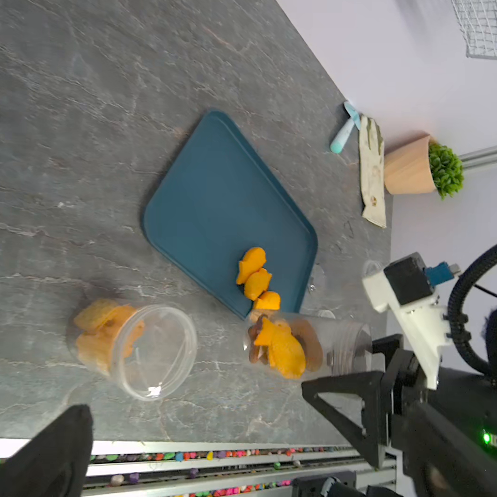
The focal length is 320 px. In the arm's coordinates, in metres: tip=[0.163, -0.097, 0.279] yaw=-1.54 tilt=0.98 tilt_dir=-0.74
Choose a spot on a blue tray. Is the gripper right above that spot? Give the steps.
Blue tray: at (219, 208)
Where the gripper would land: (25, 345)
Error right in the picture: about 0.212 m
Error up in the picture: about 0.154 m
Picture right, in the arm's axes = (cos(yaw), sin(yaw)) = (cos(-1.54), sin(-1.54)) = (0.031, -1.000)
Picture up, in the arm's axes = (-sin(yaw), cos(yaw)) = (1.000, 0.031)
Move = error right * picture right + error up * picture up = 0.212 * (0.031, -1.000) + 0.154 * (1.000, 0.031) = (0.161, -0.207) m
Goal = tip + move = (0.163, -0.097) + (0.161, -0.207) = (0.324, -0.304) m
Distance to move = sqrt(0.161^2 + (-0.207)^2) = 0.262 m
Lined up (within 0.02 m)? 0.262 >= 0.02, so no
